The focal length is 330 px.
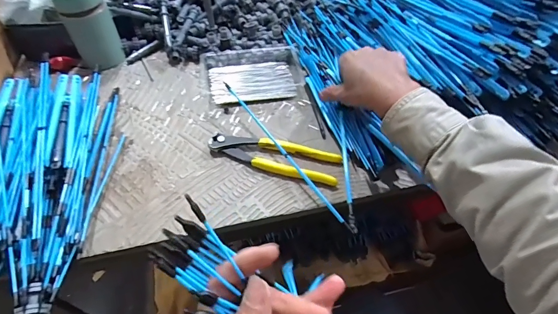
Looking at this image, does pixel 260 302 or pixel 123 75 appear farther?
pixel 123 75

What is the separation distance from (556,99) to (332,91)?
26.9 centimetres

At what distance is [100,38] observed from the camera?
19.74 inches

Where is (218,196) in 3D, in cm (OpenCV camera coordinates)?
(-7.1, 4.6, 39.1)

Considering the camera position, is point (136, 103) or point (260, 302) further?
point (136, 103)

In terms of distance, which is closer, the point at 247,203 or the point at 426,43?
the point at 247,203

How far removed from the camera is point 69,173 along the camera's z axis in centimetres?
37.2

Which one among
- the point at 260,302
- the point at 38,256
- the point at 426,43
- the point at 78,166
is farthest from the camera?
the point at 426,43

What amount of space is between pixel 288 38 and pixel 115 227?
0.37m

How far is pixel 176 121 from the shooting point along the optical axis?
0.46m

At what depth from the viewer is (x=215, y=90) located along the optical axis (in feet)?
1.63

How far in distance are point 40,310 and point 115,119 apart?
0.830 ft

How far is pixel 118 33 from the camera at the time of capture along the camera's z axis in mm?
532

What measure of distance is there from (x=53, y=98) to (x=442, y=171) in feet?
1.45

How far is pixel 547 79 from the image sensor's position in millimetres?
403

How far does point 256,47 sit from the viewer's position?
54.0cm

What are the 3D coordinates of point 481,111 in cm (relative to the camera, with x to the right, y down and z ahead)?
(22.8, -5.1, 37.7)

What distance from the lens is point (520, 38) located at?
1.316 feet

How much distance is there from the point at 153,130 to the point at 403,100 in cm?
31.8

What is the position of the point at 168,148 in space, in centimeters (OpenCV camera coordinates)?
(-14.3, -1.1, 43.3)

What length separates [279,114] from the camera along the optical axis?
0.47 m

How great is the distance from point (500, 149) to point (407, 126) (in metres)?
0.08

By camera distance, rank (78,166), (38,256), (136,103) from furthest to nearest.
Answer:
(136,103) → (78,166) → (38,256)
